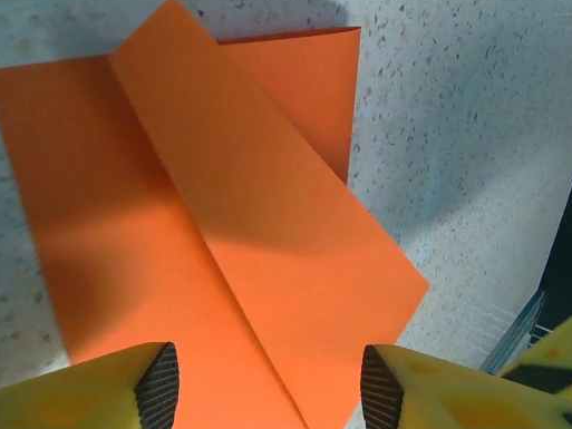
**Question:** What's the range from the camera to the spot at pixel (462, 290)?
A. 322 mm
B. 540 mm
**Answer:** A

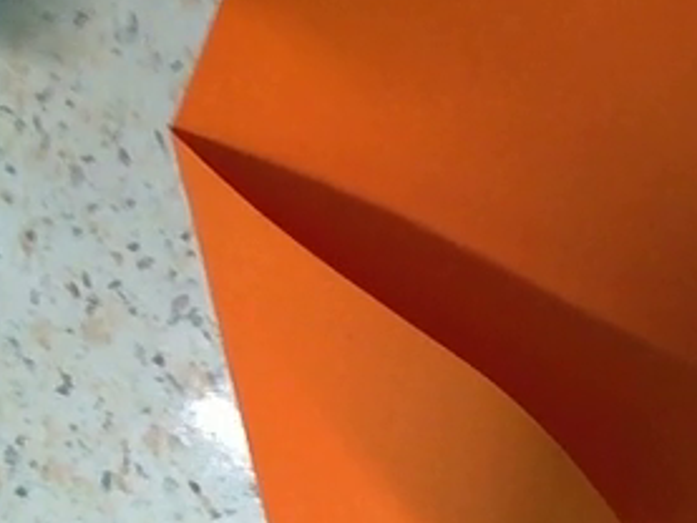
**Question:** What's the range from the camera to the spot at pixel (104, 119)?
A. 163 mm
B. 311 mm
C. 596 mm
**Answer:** A

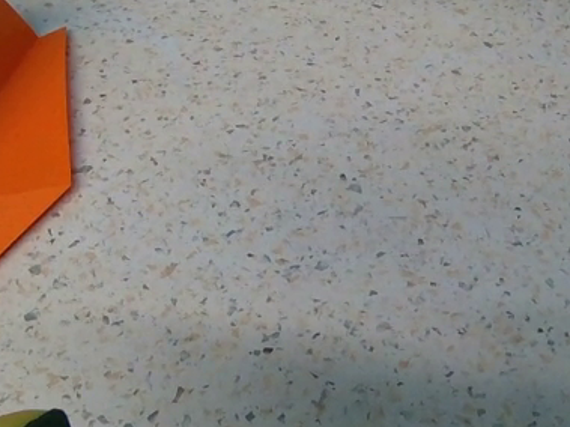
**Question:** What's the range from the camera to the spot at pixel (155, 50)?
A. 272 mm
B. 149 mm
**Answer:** A

